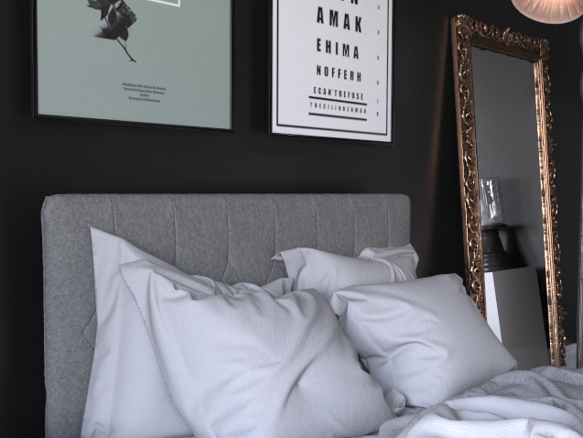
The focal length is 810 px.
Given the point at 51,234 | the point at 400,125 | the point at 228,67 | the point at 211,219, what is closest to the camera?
the point at 51,234

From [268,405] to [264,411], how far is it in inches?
0.8

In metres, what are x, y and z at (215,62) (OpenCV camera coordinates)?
(-0.27, -0.55, 2.88)

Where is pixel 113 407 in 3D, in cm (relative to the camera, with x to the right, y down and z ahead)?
(-49, 52, 226)

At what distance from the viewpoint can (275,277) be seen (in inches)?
116

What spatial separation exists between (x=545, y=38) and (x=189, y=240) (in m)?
3.06

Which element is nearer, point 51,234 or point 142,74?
point 51,234

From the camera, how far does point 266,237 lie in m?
2.92

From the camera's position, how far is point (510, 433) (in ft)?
5.94

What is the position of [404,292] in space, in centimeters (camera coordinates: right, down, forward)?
(39, 26, 280)

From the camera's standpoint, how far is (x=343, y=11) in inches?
133

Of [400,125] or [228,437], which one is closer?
[228,437]

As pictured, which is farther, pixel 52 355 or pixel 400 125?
pixel 400 125

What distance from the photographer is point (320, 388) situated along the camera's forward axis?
222 centimetres

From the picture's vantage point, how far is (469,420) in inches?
72.2

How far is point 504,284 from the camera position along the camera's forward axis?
4.26 metres

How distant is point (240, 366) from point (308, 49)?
153 centimetres

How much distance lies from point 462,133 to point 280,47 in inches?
51.0

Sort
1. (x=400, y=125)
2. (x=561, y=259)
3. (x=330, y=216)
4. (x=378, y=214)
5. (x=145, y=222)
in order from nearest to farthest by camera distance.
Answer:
(x=145, y=222) < (x=330, y=216) < (x=378, y=214) < (x=400, y=125) < (x=561, y=259)

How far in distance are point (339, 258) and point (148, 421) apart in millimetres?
1027

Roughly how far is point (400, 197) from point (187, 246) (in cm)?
123

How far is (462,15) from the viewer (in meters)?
4.03

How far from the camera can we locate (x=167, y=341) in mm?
2225
